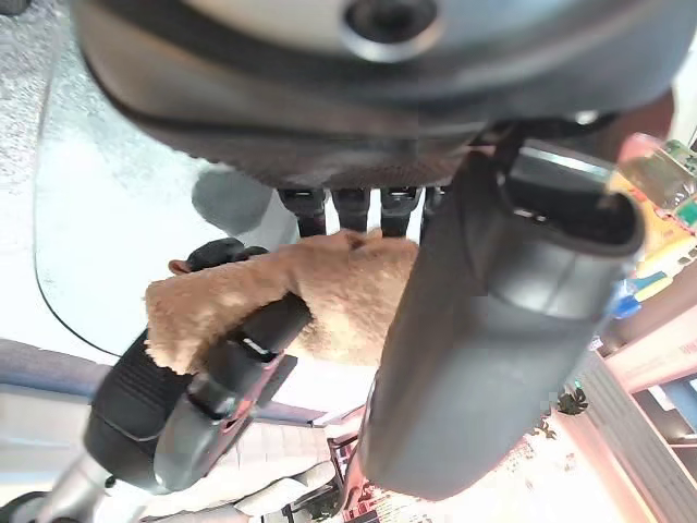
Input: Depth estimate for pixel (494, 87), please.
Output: 1.8 inches
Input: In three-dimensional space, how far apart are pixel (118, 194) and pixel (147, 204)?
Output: 1.0 inches
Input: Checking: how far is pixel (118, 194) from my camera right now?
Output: 12.8 inches
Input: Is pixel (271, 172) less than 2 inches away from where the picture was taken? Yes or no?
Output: No
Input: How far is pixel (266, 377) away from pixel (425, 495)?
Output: 3.7 inches
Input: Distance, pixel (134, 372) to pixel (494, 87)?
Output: 9.7 inches
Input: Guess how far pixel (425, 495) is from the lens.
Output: 3.5 inches
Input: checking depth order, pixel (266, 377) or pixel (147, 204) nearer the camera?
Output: Pixel (266, 377)
